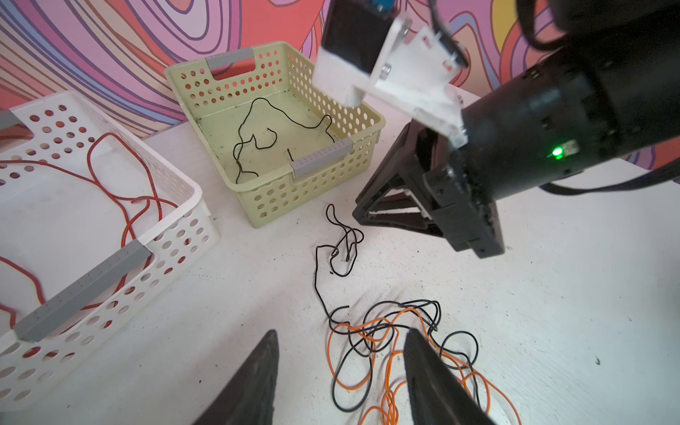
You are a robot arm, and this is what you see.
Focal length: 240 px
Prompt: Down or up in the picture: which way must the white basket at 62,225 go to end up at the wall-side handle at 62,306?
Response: down

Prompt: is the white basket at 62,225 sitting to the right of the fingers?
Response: no

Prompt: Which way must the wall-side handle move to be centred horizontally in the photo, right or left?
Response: right

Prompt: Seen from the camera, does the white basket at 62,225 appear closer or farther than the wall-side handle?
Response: farther

